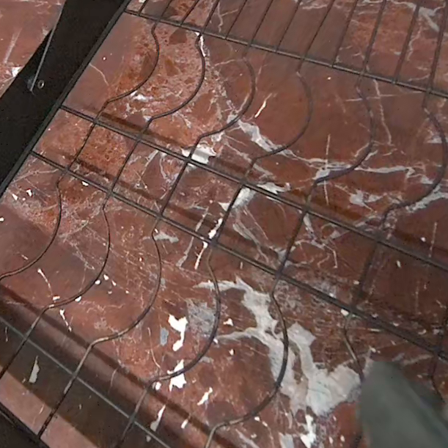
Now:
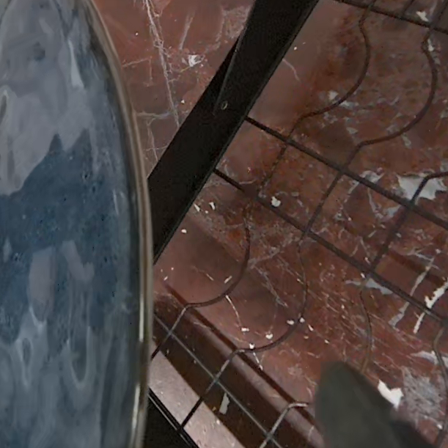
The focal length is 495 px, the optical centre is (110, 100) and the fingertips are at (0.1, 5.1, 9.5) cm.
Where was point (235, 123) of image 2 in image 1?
[51, 107]
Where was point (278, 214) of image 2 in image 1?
[88, 191]
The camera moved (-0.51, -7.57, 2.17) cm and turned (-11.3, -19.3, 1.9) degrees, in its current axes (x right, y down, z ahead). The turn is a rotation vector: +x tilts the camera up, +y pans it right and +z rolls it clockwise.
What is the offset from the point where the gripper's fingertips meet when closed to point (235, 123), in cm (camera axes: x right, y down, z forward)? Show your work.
Same point in image 1: (51, 107)
Lens distortion: small
Without the rotation = (51, 107) rotated by (11.3, 19.3, -1.9) degrees = (219, 6)
Disparity in y = 6 − 123 = -117 px
Pixels from centre = 6 − 100 = -94 px
Depth = (focal length × move down − pixels from centre × move ahead) ÷ disparity = (495 × (-7.57) − (-94) × 2.17) ÷ (-117) = (-3747.15 − (-203.98)) ÷ (-117) = -3543.17 ÷ (-117) = 30.3 cm
Right of the camera = (x − centre x) × depth ÷ focal length = (235 − 110) × 30.3 ÷ 495 = 7.7 cm
Down from the camera = (y − centre y) × depth ÷ focal length = (123 − 100) × 30.3 ÷ 495 = 1.4 cm
Offset = (right, down, depth) − fingertips = (7.7, 1.4, 30.3) − (0.1, 5.1, 9.5) = (7.6, -3.7, 20.8) cm
Between the fingers? no
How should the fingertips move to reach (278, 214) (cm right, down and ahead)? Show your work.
Same point in image 1: (88, 191)
Lens distortion: small
Without the rotation = (88, 191) rotated by (11.3, 19.3, -1.9) degrees = (260, 91)
Disparity in y = 91 − 214 = -123 px
Pixels from centre = 91 − 100 = -9 px
Depth = (focal length × move down − pixels from centre × move ahead) ÷ disparity = (495 × (-7.57) − (-9) × 2.17) ÷ (-123) = (-3747.15 − (-19.53)) ÷ (-123) = -3727.62 ÷ (-123) = 30.3 cm
Right of the camera ≈ 10.3 cm
Down from the camera ≈ 6.5 cm
Offset = (right, down, depth) − fingertips = (10.3, 6.5, 30.3) − (0.1, 5.1, 9.5) = (10.2, 1.4, 20.8) cm
Between the fingers? no
